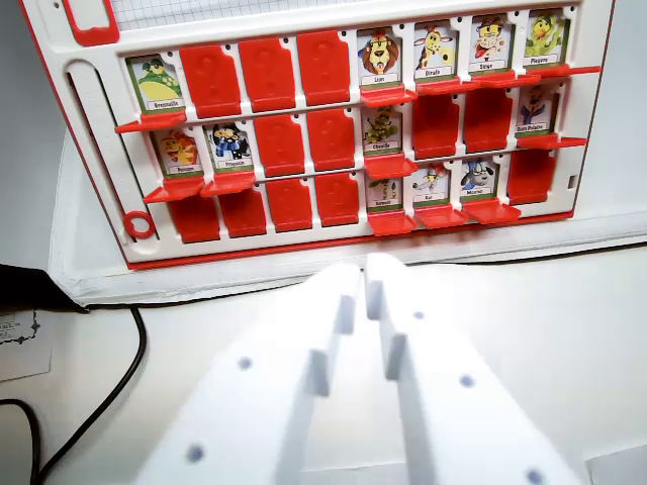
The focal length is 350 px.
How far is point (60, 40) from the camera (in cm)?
18.4
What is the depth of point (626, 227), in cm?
25.5
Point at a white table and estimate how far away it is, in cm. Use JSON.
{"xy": [566, 332], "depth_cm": 24.1}
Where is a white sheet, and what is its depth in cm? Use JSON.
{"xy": [76, 258], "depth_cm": 26.3}
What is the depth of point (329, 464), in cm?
22.1
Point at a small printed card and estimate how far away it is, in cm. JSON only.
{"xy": [21, 345], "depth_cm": 25.2}
